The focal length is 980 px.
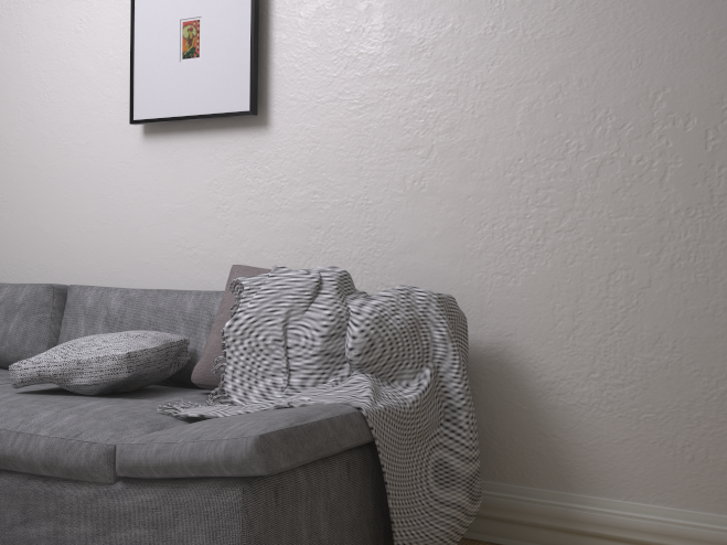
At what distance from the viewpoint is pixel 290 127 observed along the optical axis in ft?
11.0

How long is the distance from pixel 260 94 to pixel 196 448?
167 centimetres

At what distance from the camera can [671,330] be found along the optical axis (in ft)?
8.89

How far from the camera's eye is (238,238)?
11.4 feet

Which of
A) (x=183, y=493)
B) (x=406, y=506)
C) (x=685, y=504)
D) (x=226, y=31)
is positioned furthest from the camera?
(x=226, y=31)

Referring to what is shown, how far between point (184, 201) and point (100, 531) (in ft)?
5.29

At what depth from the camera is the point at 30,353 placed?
11.4ft

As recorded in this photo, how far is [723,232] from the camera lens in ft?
8.65

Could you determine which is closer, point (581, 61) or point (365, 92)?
point (581, 61)

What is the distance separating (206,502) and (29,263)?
228cm

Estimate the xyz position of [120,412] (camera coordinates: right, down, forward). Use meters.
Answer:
(-0.62, 0.36, 2.48)

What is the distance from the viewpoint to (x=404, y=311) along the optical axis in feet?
8.96

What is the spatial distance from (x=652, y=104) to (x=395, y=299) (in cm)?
89

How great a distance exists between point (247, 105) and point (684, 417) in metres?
1.74

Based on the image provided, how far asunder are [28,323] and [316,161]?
1.20m

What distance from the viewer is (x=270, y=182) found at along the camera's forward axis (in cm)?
339

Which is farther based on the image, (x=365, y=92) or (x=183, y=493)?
(x=365, y=92)

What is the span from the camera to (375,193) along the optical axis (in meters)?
3.18

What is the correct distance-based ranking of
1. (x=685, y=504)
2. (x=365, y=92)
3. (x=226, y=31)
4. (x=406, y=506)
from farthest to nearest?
(x=226, y=31)
(x=365, y=92)
(x=685, y=504)
(x=406, y=506)

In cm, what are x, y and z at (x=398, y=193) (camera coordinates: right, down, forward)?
(11, -25, 314)

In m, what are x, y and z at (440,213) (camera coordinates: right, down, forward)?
(0.24, -0.18, 3.06)

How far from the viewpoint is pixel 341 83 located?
3.24 m

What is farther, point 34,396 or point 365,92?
point 365,92
